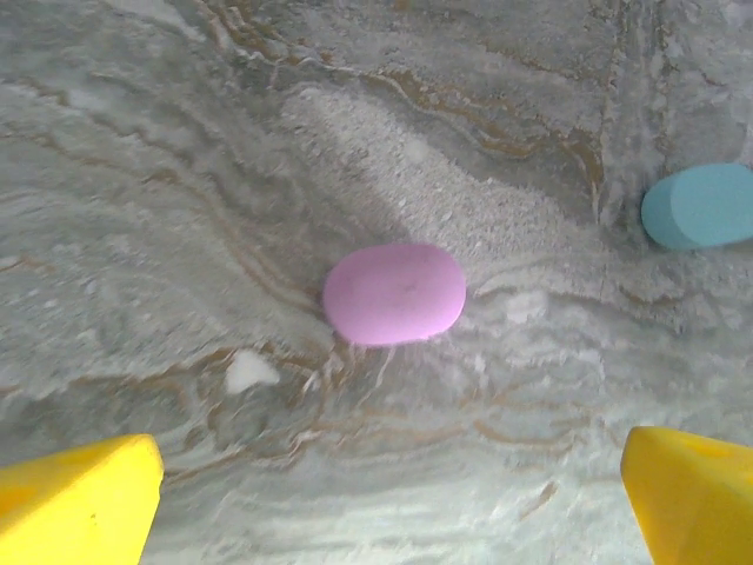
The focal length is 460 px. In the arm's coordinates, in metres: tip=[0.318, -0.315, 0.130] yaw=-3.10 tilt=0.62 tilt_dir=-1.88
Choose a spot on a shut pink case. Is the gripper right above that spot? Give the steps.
Shut pink case: at (394, 293)
Spot straight below the gripper: (327, 395)
Error right in the picture ≈ 0.025 m
Error up in the picture ≈ 0.043 m
Picture right, in the arm's axes = (cos(yaw), sin(yaw)) = (cos(-3.10), sin(-3.10)) = (-0.999, -0.042)
Picture up, in the arm's axes = (-sin(yaw), cos(yaw)) = (0.042, -0.999)
Move = error right × picture right + error up × picture up = 0.025 × (-0.999, -0.042) + 0.043 × (0.042, -0.999) = (-0.023, -0.044) m
Target = tip + move = (0.318, -0.315) + (-0.023, -0.044) = (0.295, -0.359) m
Distance to move = √((-0.023)² + (-0.044)²) = 0.050 m
Lined up (within 0.02 m)? 0.050 ≥ 0.02, so no
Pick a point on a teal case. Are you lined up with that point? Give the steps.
Teal case: at (702, 206)
Spot straight below the gripper: (327, 395)
Error right in the picture ≈ 0.180 m
Error up in the picture ≈ 0.088 m
Picture right, in the arm's axes = (cos(yaw), sin(yaw)) = (cos(-3.10), sin(-3.10)) = (-0.999, -0.042)
Picture up, in the arm's axes = (-sin(yaw), cos(yaw)) = (0.042, -0.999)
Move = error right × picture right + error up × picture up = 0.180 × (-0.999, -0.042) + 0.088 × (0.042, -0.999) = (-0.176, -0.095) m
Target = tip + move = (0.318, -0.315) + (-0.176, -0.095) = (0.142, -0.410) m
Distance to move = √((-0.176)² + (-0.095)²) = 0.200 m
Lined up (within 0.02 m)? 0.200 ≥ 0.02, so no
